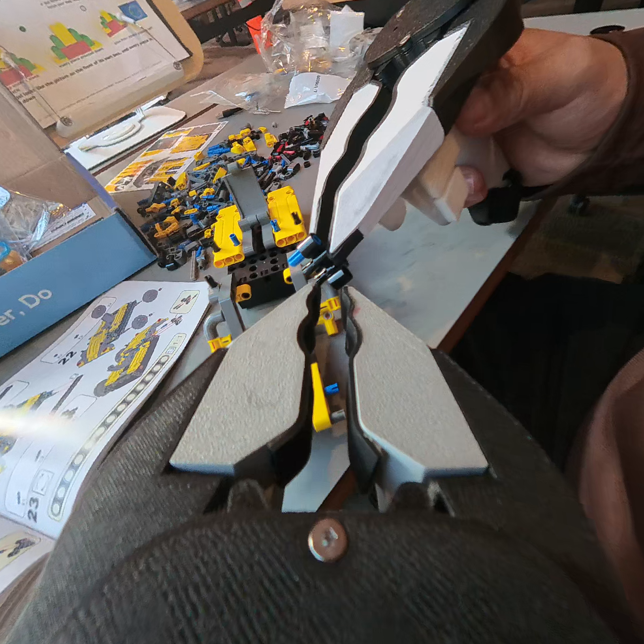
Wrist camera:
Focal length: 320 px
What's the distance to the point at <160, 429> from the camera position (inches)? 2.9 inches
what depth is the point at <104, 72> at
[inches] 18.2 inches
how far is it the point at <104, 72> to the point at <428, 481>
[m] 0.650 metres
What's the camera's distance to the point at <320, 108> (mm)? 454 millimetres
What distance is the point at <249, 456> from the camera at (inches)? 2.6 inches
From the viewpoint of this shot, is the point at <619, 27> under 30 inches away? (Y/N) Y
